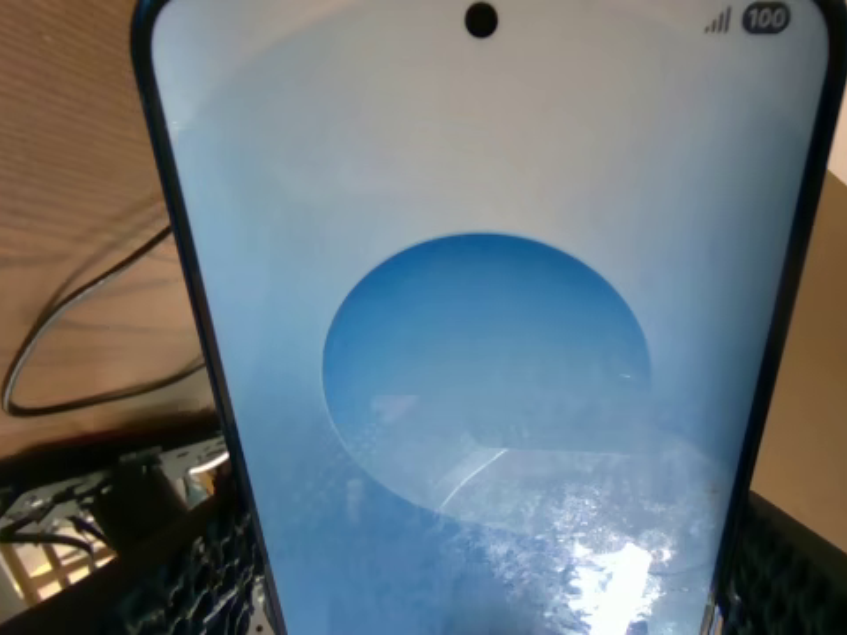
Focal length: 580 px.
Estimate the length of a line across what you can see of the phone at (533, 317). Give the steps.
Real size ≈ 7.6 cm
Edges: (198, 317), (787, 317)
Size in the image = 787 - 198 = 589 px
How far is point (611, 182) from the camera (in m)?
0.067
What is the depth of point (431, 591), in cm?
9.3
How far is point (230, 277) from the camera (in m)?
0.073
